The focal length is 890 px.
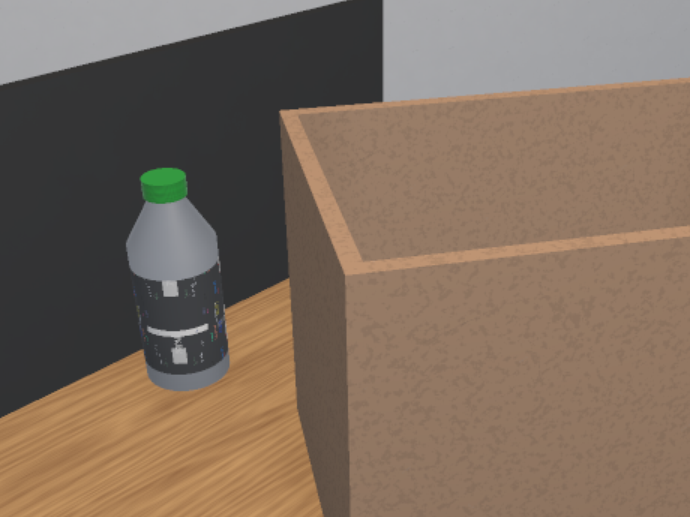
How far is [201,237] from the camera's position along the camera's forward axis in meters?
0.611

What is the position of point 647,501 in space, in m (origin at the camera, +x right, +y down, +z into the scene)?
(0.156, 0.125, 0.450)

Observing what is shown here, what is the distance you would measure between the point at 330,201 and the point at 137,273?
9.64 inches

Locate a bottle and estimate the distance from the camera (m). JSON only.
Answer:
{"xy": [177, 286], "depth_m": 0.609}

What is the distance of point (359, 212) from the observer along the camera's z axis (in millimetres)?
556

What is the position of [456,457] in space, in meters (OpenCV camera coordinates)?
(0.052, 0.093, 0.410)

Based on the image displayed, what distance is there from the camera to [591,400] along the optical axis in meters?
0.410

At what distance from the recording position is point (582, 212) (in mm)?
588

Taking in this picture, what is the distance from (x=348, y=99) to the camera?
4.193 ft

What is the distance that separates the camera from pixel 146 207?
0.606 meters

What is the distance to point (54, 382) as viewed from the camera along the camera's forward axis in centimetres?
107.4

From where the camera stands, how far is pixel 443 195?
22.12 inches

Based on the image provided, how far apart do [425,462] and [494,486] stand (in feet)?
0.136
